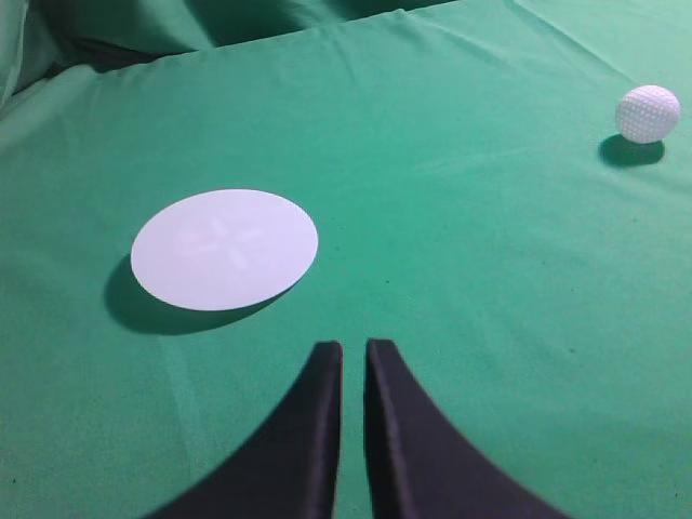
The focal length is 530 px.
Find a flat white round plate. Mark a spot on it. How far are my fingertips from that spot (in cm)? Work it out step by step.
Where the fingertips would meet: pixel (356, 382), depth ≈ 12.0 cm
Flat white round plate: pixel (224, 247), depth ≈ 34.2 cm
Forward = object depth - fingertip depth = 34.2 - 12.0 = 22.2 cm
Right of the fingertips ≈ -8.1 cm
Down from the fingertips ≈ -2.8 cm
Straight-line distance = √(forward² + right² + down²) = √(22.2² + (-8.1)² + (-2.8)²) = 23.8 cm
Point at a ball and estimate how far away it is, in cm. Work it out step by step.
Location: (648, 112)
Edges: (626, 93), (667, 134)
Size in pixels = √((667 - 626)² + (134 - 93)²) = 58 px
Real size ≈ 3.9 cm
Distance = focal length × real size / size in pixels = 530 × 3.9 / 58 = 35.6 cm
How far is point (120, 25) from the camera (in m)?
0.622
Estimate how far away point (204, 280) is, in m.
0.320
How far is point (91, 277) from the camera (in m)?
0.345
